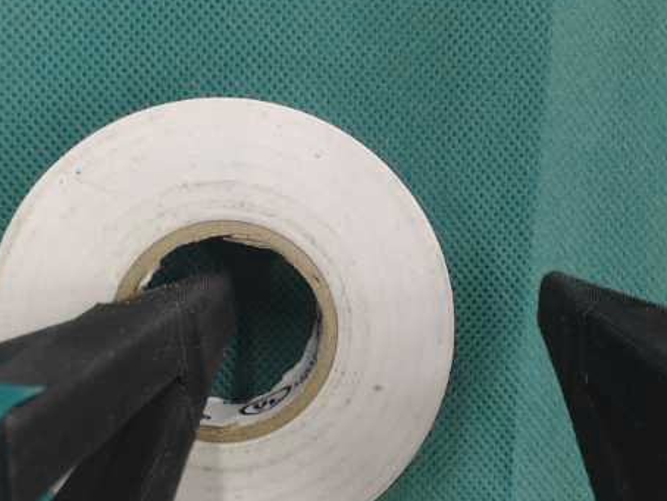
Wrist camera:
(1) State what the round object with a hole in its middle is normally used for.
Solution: It looks like a roll of tape, which is normally used for wrapping, sealing or insulating things.
(2) What's the camera depth reading for the spot at [11, 124] in mm?
Solution: 167
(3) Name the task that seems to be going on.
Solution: Picking up or placing a roll of tape
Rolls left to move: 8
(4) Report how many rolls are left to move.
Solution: 8 rolls
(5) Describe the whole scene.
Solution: A white roll with a brown cardboard core lies on a green textured fabric surface. Two black gripper fingers reach in from the lower left and right, with the left one over the hole of the roll.
(6) From the camera's point of view, which is nearer: the spot at [626, 226] or the spot at [83, 156]?
Solution: spot at [83, 156]
(7) What is the distance between the camera and the white roll at [379, 398] in mm?
Solution: 159
(8) The spot at [206, 156] is less than 300 mm from camera, true?
Solution: Yes.
